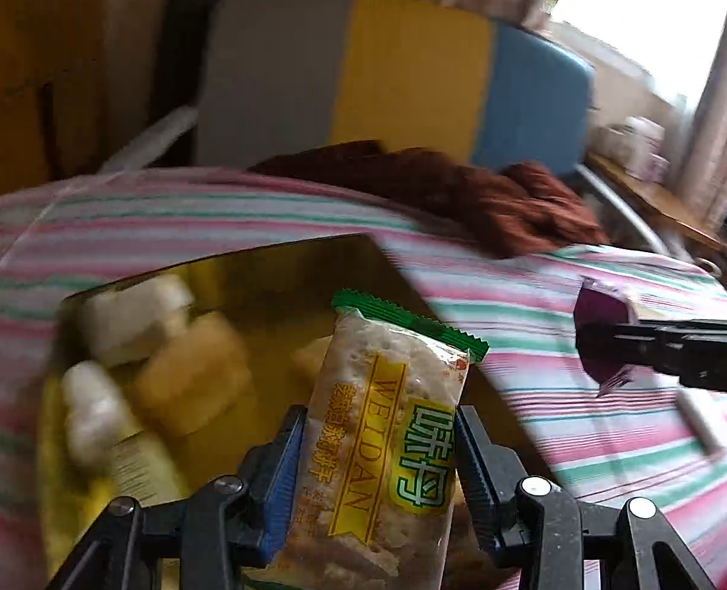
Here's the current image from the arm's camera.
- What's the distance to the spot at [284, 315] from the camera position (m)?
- 0.312 m.
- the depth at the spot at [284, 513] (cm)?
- 7.5 cm.
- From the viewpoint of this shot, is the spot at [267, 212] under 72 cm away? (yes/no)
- Yes.
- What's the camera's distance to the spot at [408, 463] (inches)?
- 3.8 in.
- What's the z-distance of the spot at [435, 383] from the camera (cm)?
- 11.2 cm.
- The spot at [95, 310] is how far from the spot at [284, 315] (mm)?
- 159 mm.
